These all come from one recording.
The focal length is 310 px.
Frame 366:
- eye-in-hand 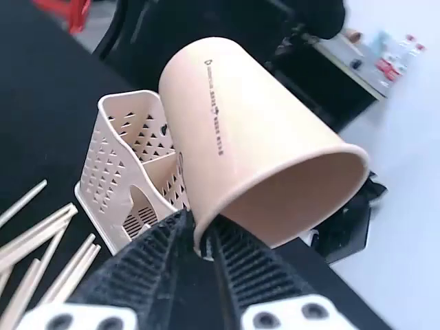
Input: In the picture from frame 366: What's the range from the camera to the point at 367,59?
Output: ~1853 millimeters.
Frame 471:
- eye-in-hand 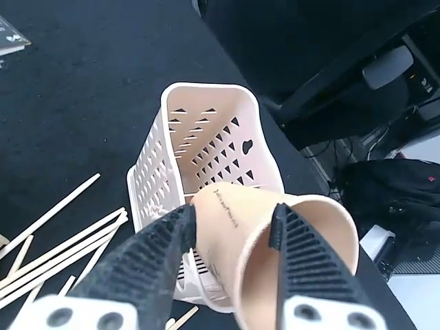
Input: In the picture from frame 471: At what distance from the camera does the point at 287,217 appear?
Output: ~116 millimeters.
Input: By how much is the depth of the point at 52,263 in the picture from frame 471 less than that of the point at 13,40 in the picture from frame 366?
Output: 237 millimeters.
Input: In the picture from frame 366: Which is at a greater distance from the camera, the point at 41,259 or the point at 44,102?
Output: The point at 44,102.
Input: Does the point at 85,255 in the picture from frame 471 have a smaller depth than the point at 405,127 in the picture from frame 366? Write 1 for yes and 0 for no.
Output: 1
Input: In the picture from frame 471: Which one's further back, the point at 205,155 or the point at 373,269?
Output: The point at 373,269.
